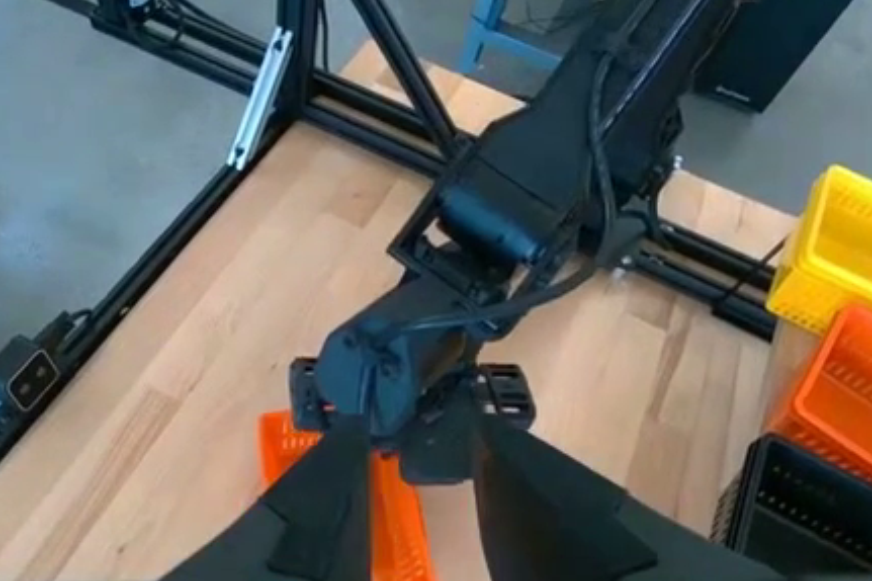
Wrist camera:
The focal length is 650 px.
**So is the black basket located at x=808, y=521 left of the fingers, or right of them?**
right

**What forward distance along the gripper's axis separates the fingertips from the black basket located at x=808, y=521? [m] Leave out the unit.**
0.240

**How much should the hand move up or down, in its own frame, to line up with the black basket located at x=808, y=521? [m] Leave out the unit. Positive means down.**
0.192

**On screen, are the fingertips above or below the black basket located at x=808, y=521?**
above

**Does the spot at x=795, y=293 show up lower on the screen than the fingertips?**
no

